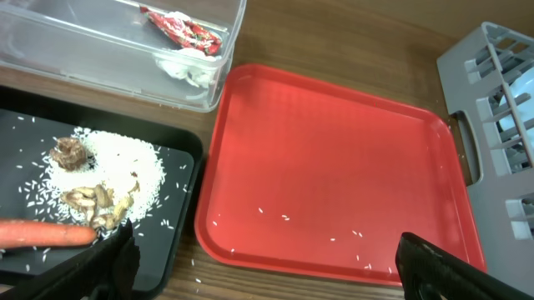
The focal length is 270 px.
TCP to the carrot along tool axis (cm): 12.2
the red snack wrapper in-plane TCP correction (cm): 12.8 to the left, then 5.2 up
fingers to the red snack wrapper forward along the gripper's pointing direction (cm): 39.4
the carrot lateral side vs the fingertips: left
